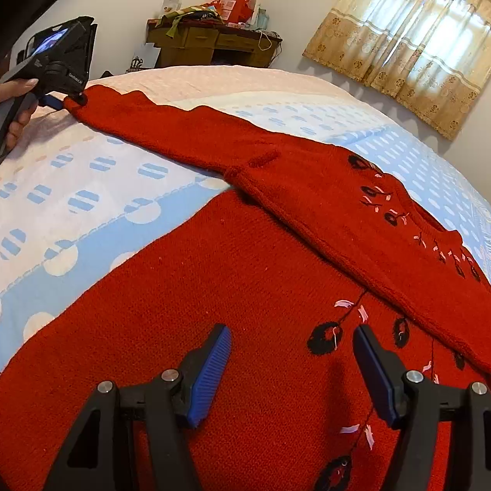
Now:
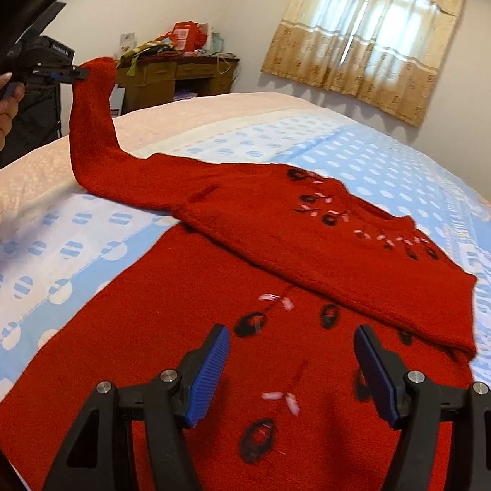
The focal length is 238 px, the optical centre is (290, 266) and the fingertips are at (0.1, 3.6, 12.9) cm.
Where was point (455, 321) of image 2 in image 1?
out of view
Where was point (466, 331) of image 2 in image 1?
out of view
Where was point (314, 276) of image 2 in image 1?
[386, 283]
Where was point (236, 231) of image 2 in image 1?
[303, 213]
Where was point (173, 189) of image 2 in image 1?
[223, 148]
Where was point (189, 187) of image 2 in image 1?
[242, 150]
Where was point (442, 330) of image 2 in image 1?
[486, 356]
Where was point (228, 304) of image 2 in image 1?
[298, 306]
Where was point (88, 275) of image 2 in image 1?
[103, 239]
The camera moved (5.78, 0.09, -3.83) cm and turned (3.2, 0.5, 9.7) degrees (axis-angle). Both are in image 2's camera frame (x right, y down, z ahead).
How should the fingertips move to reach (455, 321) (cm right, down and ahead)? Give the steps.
Same point in image 1: out of view, so can't triangulate
Depth by eye ≈ 21.5 cm
Right of the camera ≈ 18.7 cm
Down from the camera ≈ 6.2 cm
Offset = (right, down, depth) - fingertips = (18.7, 6.2, 21.5) - (0.1, 3.6, 12.9) = (18.6, 2.6, 8.6) cm
Between the fingers? no
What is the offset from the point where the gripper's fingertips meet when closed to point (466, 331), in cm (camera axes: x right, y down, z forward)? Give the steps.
Same point in image 1: out of view, so can't triangulate
Depth by eye ≈ 20.2 cm
Right of the camera ≈ 19.4 cm
Down from the camera ≈ 7.2 cm
Offset = (right, down, depth) - fingertips = (19.4, 7.2, 20.2) - (0.1, 3.6, 12.9) = (19.3, 3.6, 7.3) cm
Between the fingers? no
